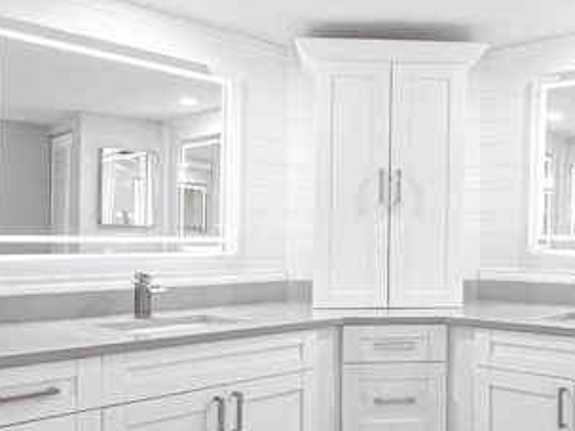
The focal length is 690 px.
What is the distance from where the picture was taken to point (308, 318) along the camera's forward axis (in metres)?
2.83

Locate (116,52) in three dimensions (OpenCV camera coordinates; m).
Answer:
(-0.69, -0.67, 3.11)

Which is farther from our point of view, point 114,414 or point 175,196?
point 175,196

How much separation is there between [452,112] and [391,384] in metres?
1.25

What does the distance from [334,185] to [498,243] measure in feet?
3.12

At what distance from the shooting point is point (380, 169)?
313 cm

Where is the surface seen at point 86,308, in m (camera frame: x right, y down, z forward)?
(-0.79, 0.38, 2.92)

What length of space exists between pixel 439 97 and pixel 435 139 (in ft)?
0.62

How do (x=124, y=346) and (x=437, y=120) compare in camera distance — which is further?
(x=437, y=120)

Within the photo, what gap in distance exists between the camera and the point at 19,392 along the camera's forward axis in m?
2.00

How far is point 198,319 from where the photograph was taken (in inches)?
119

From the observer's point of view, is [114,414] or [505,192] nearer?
[114,414]

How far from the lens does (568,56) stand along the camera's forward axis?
127 inches

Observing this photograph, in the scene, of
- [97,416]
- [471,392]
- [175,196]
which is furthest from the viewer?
[175,196]

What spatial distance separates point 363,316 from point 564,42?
1.64 meters

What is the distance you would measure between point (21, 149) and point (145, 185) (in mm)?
510

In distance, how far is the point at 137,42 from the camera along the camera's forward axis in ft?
10.4

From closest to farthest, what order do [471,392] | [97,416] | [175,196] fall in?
[97,416], [471,392], [175,196]

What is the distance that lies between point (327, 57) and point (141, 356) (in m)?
1.59

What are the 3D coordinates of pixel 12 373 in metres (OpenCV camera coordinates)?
(-0.73, 0.43, 2.00)

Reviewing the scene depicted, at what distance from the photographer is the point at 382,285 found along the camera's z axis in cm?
308

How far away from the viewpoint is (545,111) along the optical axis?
130 inches

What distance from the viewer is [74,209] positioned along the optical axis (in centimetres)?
294
